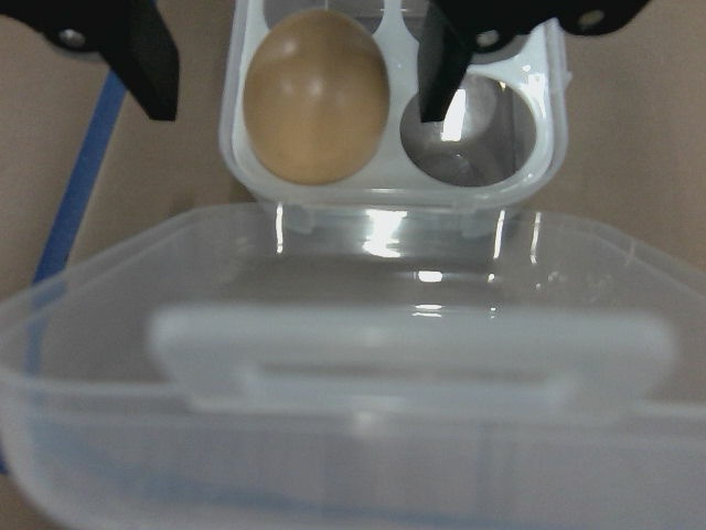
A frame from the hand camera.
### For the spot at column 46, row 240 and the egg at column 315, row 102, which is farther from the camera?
spot at column 46, row 240

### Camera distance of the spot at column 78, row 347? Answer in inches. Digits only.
6.9

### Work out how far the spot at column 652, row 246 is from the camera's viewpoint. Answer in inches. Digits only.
6.9

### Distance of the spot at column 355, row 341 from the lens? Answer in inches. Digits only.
6.6

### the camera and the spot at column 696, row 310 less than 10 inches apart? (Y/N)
Y.

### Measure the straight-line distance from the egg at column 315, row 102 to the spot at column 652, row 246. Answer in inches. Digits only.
5.0

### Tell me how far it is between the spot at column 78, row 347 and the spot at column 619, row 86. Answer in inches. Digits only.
8.6

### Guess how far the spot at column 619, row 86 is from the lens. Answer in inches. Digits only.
7.6

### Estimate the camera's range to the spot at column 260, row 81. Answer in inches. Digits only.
5.4

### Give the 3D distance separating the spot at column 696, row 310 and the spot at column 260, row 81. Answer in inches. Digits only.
6.2

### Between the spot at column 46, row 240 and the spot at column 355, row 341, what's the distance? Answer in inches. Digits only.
4.7

